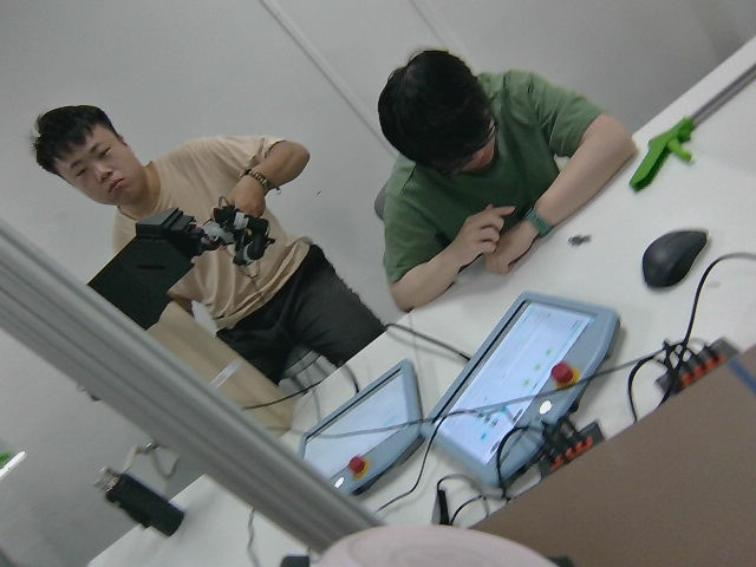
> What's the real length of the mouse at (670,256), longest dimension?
approximately 9.8 centimeters
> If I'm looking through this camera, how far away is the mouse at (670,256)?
approximately 77.2 centimeters
